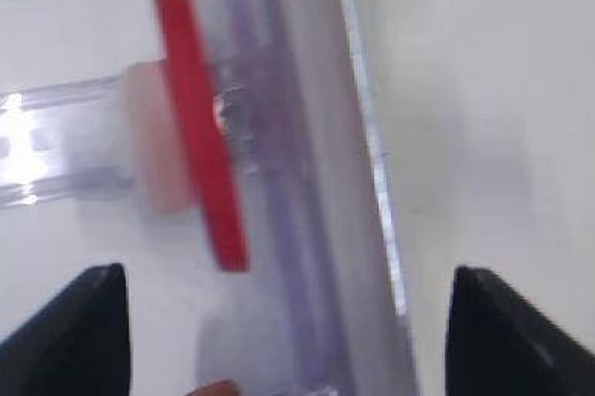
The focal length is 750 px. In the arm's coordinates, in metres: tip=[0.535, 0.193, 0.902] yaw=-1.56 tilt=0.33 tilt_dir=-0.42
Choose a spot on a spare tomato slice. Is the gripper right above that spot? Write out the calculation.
Spare tomato slice: pixel (198, 157)
Going straight down, the gripper lands at: (257, 230)
Error right in the picture: about -0.013 m
Error up in the picture: about 0.018 m
Picture right, in the arm's axes = (cos(yaw), sin(yaw)) = (cos(-1.56), sin(-1.56)) = (0.011, -1.000)
Picture up, in the arm's axes = (-sin(yaw), cos(yaw)) = (1.000, 0.011)
Move = error right * picture right + error up * picture up = -0.013 * (0.011, -1.000) + 0.018 * (1.000, 0.011) = (0.018, 0.013) m
Target = tip + move = (0.535, 0.193) + (0.018, 0.013) = (0.553, 0.206) m
Distance to move = sqrt(0.018^2 + 0.013^2) = 0.022 m
Lined up (within 0.02 m)? 0.022 >= 0.02, so no
